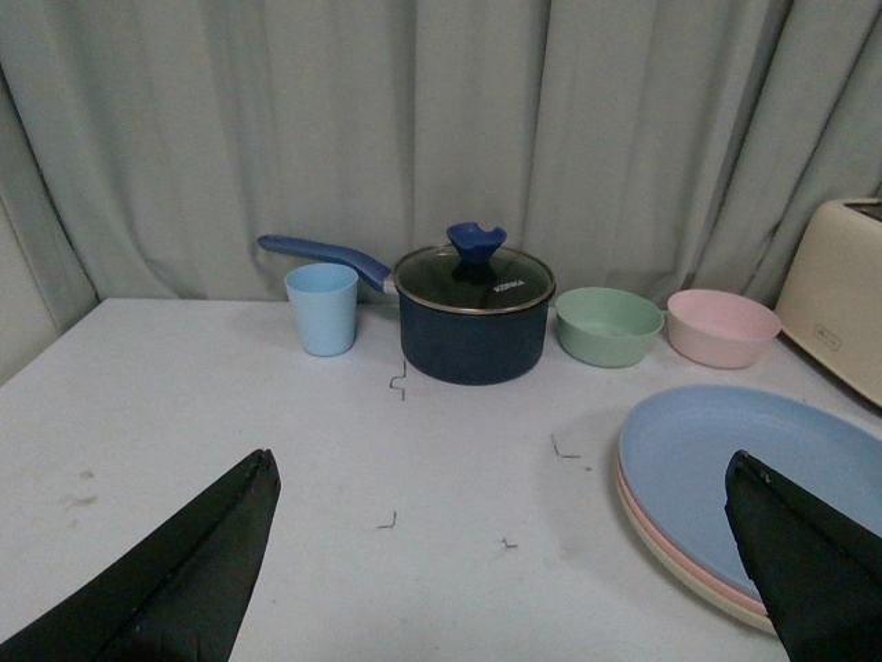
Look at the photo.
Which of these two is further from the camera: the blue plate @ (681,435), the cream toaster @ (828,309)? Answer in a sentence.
Of the two, the blue plate @ (681,435) and the cream toaster @ (828,309), the farther is the cream toaster.
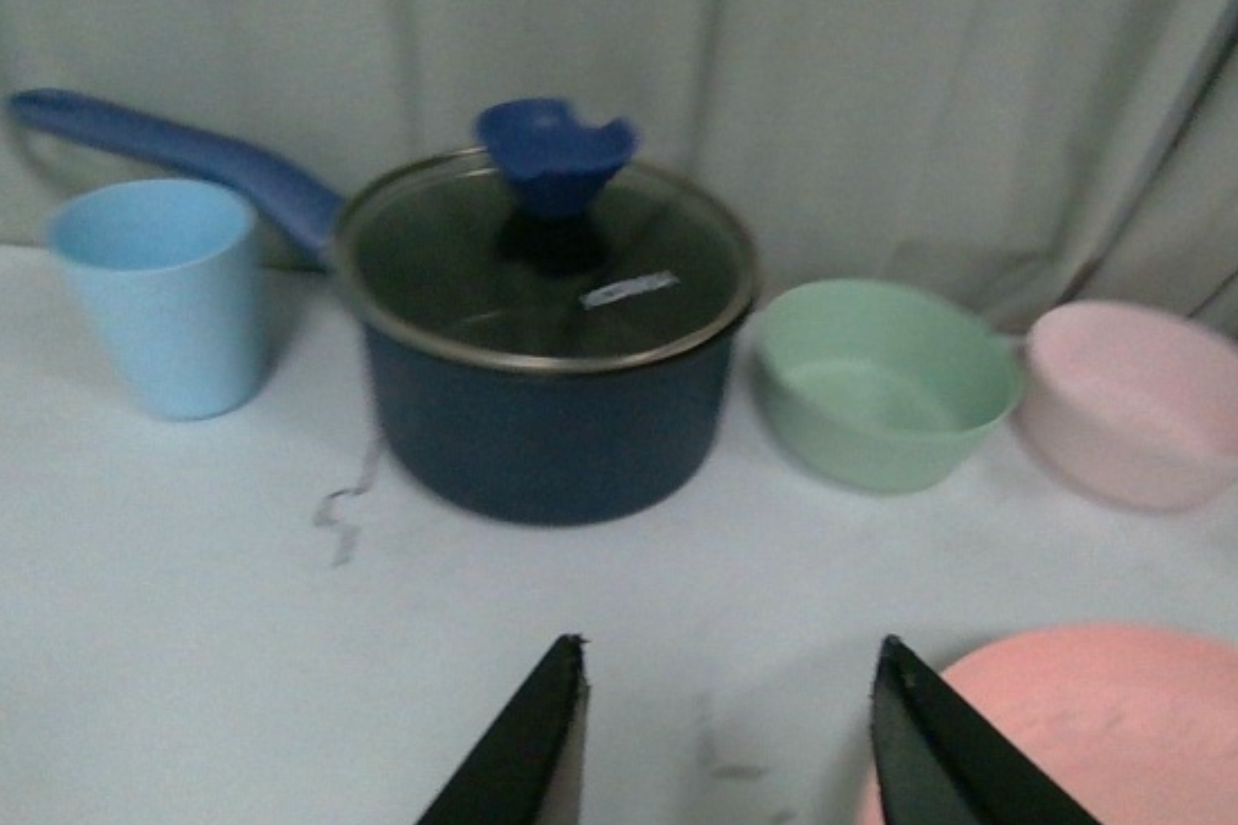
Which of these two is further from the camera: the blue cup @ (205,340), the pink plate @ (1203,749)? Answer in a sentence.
Of the two, the blue cup @ (205,340) and the pink plate @ (1203,749), the farther is the blue cup.
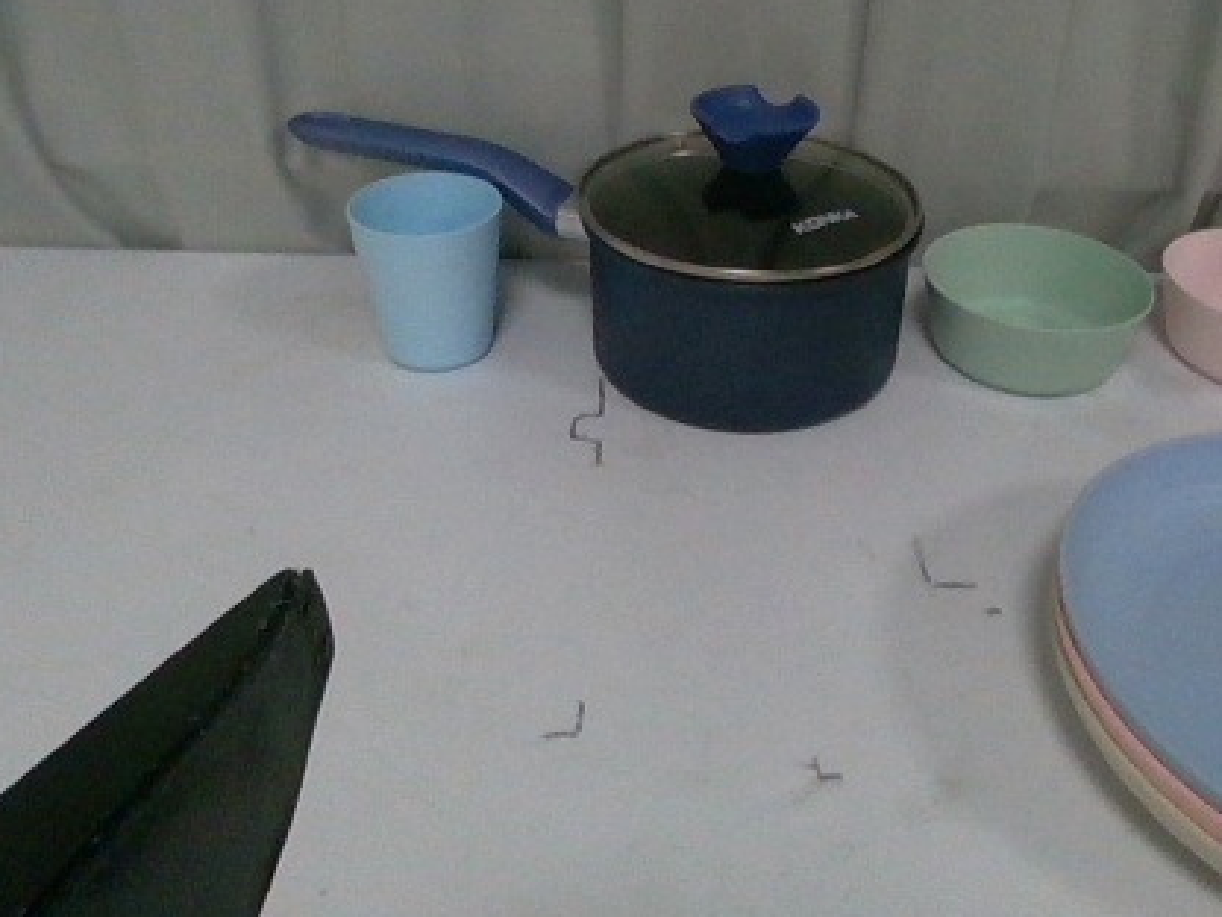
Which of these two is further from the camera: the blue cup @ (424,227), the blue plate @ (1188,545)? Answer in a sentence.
Of the two, the blue cup @ (424,227) and the blue plate @ (1188,545), the farther is the blue cup.
